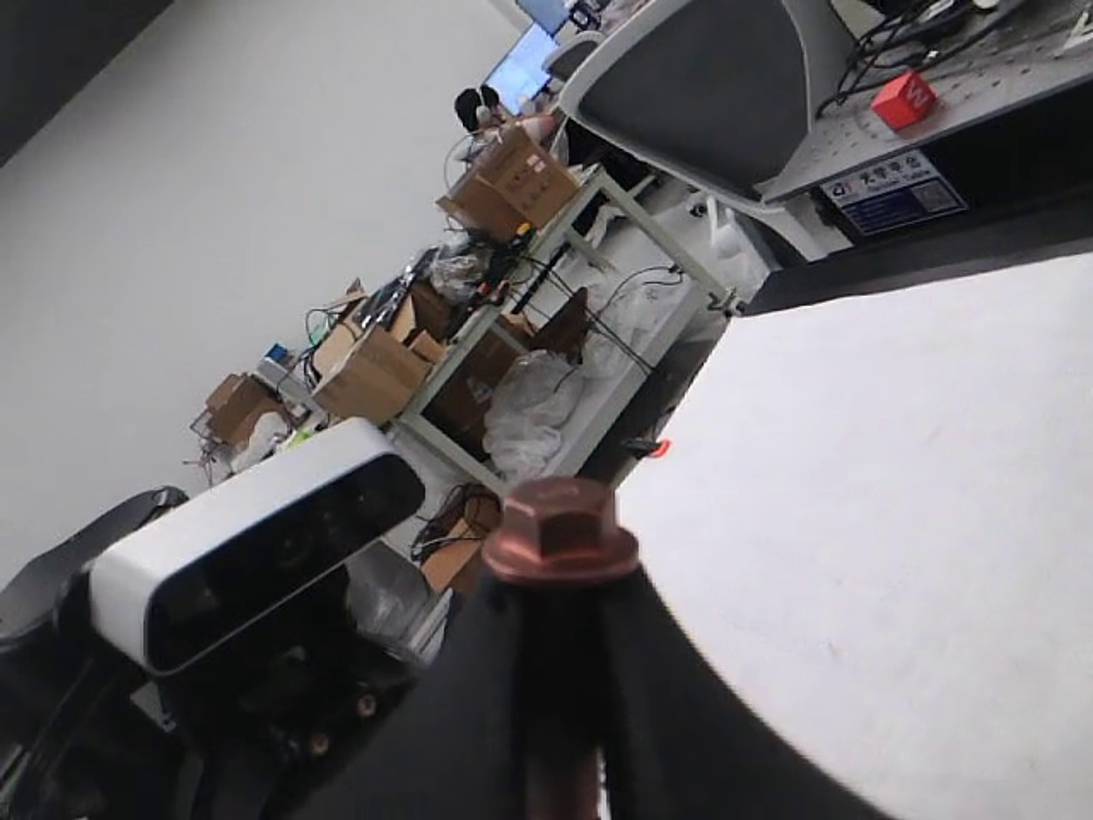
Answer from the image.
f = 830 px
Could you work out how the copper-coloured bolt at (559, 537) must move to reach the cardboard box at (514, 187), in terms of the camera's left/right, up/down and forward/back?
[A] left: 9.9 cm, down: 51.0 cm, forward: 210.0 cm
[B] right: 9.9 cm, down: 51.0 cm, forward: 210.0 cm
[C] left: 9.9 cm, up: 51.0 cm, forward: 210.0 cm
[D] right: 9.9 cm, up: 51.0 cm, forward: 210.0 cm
[C] left: 9.9 cm, up: 51.0 cm, forward: 210.0 cm

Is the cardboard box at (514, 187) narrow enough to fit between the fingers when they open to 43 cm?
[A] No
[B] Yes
[B] Yes

